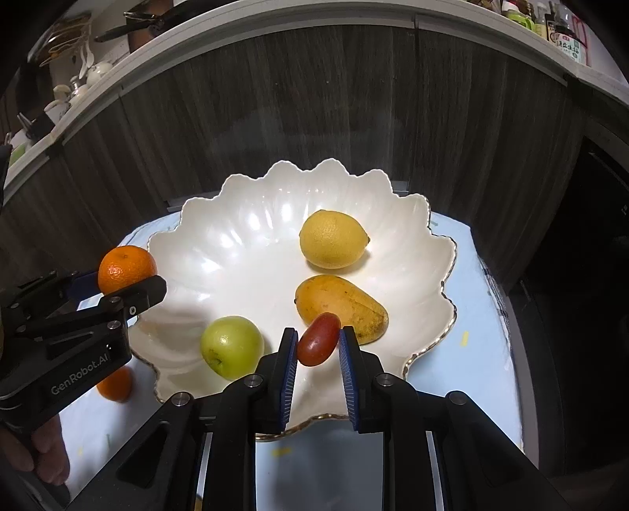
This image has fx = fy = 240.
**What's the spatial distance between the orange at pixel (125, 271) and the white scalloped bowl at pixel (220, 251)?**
Approx. 14.9 centimeters

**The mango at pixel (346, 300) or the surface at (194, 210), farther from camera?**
The surface at (194, 210)

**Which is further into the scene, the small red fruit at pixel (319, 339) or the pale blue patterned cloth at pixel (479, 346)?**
The pale blue patterned cloth

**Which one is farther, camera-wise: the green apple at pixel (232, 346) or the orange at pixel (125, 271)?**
The green apple

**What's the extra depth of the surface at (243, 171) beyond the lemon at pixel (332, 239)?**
Approx. 24.8 centimeters

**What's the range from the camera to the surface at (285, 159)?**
Approx. 43.0 centimeters

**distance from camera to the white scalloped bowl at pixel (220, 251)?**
Approx. 26.6 centimeters

